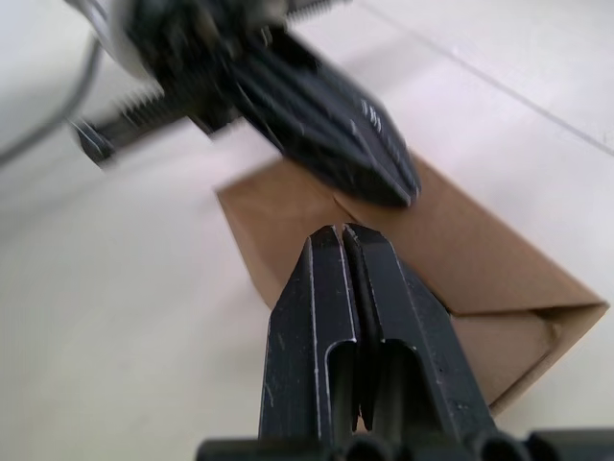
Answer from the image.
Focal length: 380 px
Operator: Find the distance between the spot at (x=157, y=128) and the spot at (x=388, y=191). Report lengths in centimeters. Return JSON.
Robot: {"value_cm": 7.8}
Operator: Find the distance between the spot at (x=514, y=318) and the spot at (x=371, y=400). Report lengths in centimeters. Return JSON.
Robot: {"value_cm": 5.7}
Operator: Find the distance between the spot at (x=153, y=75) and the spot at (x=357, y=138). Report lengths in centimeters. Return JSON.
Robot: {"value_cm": 7.5}
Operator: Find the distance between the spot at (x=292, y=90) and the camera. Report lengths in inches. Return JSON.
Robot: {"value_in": 4.7}
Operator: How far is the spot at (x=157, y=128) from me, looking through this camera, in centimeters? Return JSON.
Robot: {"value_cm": 12.4}
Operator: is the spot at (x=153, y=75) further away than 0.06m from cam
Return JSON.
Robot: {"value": true}
